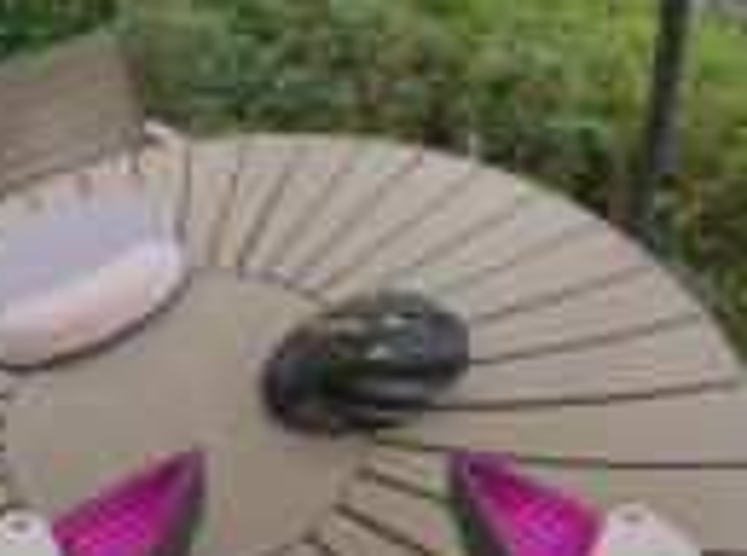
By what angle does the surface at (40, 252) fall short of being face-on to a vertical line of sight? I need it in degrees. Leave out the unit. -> 2
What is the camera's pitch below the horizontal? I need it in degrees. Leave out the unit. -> 39
